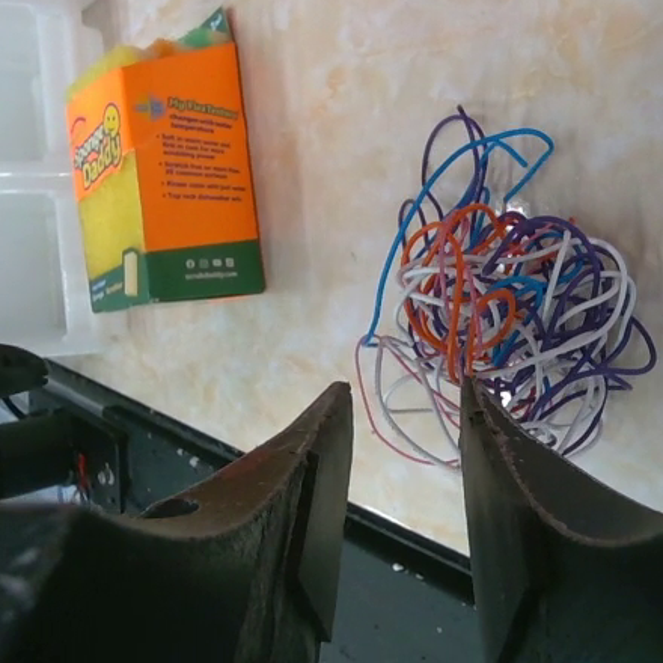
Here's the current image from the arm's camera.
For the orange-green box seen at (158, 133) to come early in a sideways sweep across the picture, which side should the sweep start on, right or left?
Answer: left
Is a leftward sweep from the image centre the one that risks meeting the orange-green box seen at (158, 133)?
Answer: yes
